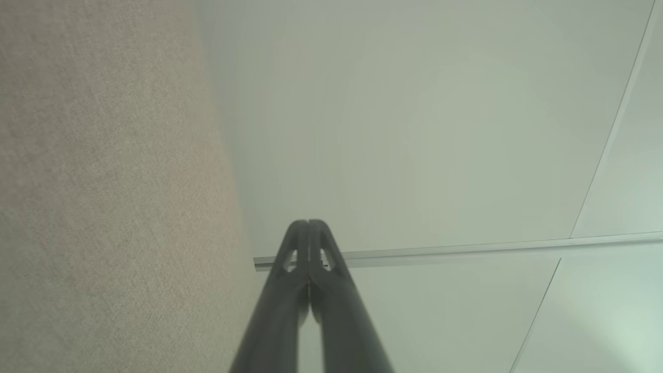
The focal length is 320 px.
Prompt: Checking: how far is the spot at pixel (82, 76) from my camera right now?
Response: Roughly 18.3 centimeters.

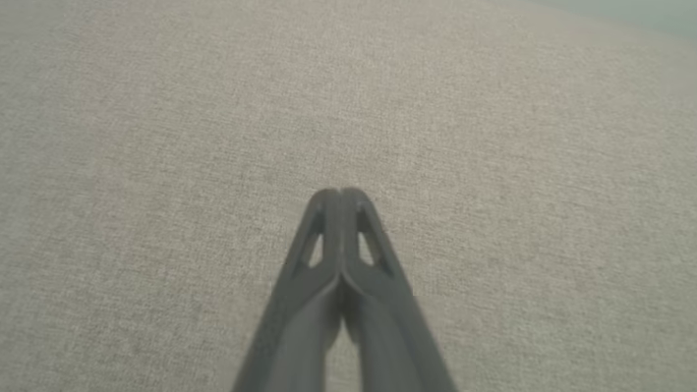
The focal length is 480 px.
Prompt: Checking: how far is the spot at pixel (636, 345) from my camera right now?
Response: Roughly 21.0 centimeters.

